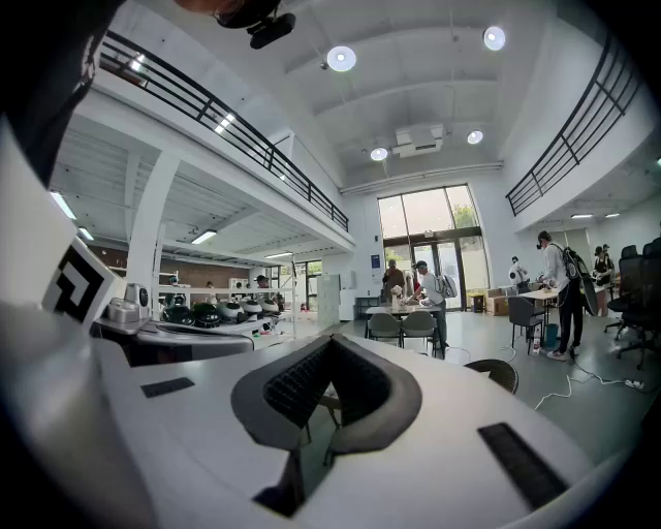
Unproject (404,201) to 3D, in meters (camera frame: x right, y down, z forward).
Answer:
(2.796, -2.271, 5.513)

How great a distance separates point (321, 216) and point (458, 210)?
16.271 feet

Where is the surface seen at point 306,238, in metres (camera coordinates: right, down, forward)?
(-0.733, -0.658, 4.450)

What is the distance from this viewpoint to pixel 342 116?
138.56 inches

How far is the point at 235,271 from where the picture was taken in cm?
706.5

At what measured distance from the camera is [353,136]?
4.281 m

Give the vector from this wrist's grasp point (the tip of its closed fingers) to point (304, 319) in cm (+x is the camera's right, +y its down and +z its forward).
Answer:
(-107.6, 226.5, 579.4)

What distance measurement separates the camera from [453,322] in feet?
10.967

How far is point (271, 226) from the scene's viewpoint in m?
3.756

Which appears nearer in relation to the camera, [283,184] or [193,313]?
[193,313]

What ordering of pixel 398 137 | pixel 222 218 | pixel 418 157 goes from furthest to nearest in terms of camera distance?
pixel 418 157, pixel 398 137, pixel 222 218

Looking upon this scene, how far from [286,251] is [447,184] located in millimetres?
6403

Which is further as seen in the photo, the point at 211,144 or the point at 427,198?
the point at 427,198

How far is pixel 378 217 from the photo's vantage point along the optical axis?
18.817 ft

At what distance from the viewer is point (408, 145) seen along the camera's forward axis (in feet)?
12.949

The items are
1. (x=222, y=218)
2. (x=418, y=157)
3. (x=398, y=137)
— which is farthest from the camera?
(x=418, y=157)

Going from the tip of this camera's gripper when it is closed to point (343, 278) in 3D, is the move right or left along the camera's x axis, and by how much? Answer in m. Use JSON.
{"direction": "right", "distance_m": 0.438}

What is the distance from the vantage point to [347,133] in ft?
13.674

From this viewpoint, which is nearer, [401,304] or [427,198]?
[401,304]

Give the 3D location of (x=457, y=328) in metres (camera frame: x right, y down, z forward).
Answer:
(2.945, 1.579, 2.941)

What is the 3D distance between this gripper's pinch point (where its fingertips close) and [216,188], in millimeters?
2449

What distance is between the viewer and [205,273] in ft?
18.736

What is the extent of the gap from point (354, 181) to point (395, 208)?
1951 mm

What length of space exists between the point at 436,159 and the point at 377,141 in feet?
7.566

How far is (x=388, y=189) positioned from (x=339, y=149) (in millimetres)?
2429

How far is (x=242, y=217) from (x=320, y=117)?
144.38 inches

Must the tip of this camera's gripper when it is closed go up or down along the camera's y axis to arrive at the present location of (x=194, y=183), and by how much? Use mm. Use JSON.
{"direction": "up", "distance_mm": 1262}
